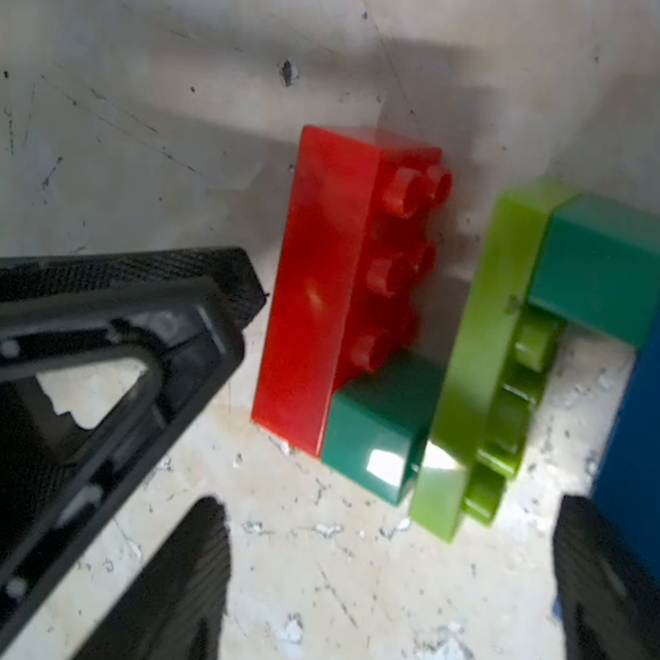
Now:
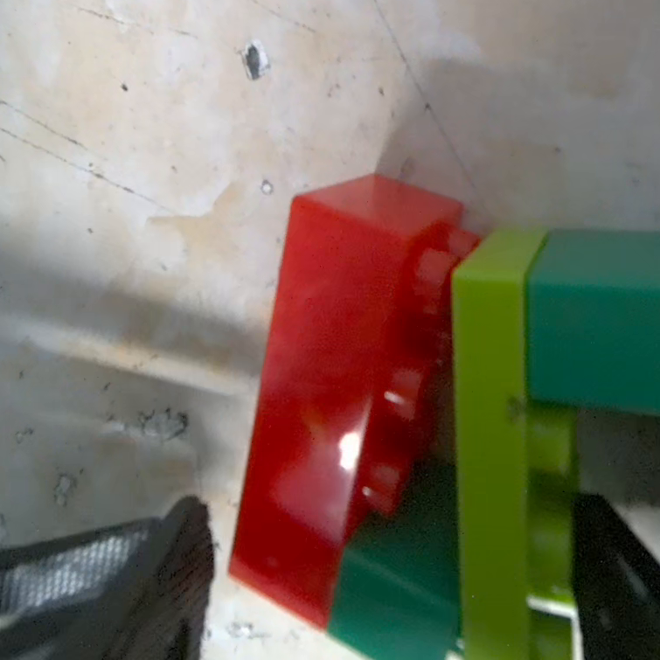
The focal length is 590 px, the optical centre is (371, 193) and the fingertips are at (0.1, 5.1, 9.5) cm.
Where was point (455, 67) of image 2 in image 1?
[433, 83]
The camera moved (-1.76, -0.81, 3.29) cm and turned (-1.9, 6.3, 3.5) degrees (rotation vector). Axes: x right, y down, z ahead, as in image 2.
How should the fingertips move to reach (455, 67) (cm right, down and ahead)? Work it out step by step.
Match in image 1: (433, 83)
Lens distortion: small
Without the rotation = (433, 83) rotated by (1.9, -6.3, -3.5) degrees = (361, 62)
Disparity in x = 361 − 455 = -94 px
Pixels from centre = 361 − 371 = -10 px
Depth = (focal length × move right − pixels from centre × move ahead) ÷ disparity = (590 × (-1.76) − (-10) × 3.29) ÷ (-94) = (-1038.4 − (-32.9)) ÷ (-94) = -1005.5 ÷ (-94) = 10.7 cm
Right of the camera ≈ 1.5 cm
Down from the camera ≈ -2.1 cm
Offset = (right, down, depth) − fingertips = (1.5, -2.1, 10.7) − (0.1, 5.1, 9.5) = (1.4, -7.2, 1.2) cm
Between the fingers? no
